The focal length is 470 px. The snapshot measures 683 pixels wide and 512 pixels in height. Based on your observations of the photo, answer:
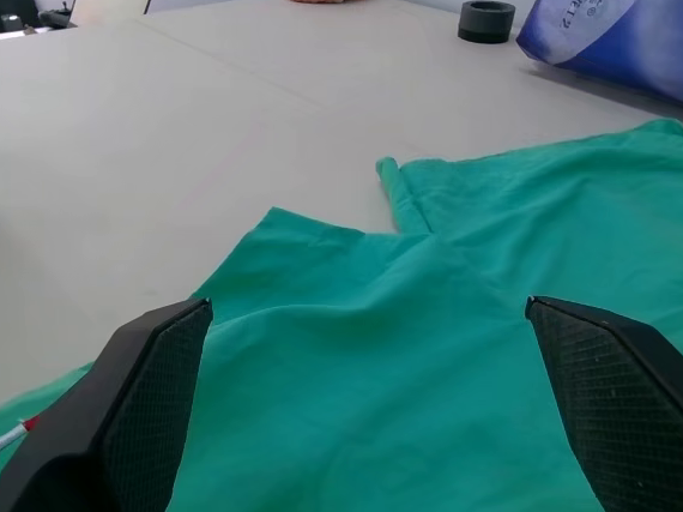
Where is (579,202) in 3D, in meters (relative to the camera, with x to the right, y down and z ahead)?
(0.138, -0.031, 0.280)

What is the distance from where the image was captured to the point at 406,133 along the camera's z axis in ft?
1.164

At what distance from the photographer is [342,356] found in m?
0.179

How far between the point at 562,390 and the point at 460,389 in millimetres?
87

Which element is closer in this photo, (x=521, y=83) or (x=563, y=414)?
(x=563, y=414)

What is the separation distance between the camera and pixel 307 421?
0.157m

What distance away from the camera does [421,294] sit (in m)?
0.206

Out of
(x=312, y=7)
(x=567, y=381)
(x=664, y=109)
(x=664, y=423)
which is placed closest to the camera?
(x=664, y=423)

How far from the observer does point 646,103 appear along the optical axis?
1.407 ft

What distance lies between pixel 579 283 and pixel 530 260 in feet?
0.081

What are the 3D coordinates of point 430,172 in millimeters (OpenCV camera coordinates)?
(55, -51, 294)

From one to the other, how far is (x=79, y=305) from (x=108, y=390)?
0.165 meters

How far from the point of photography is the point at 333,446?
0.497ft

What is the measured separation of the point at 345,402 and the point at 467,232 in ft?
0.414

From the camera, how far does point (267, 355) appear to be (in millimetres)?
172

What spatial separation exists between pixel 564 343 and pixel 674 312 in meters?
0.159

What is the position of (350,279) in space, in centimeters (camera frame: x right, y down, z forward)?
(0.4, 1.1, 22.3)

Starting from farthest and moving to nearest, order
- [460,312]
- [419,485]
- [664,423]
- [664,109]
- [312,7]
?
1. [312,7]
2. [664,109]
3. [460,312]
4. [419,485]
5. [664,423]

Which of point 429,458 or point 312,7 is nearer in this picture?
point 429,458

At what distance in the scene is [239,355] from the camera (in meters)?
0.168

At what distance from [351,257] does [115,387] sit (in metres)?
0.178

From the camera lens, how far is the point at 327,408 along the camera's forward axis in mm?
162

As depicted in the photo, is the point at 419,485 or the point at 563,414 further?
the point at 419,485
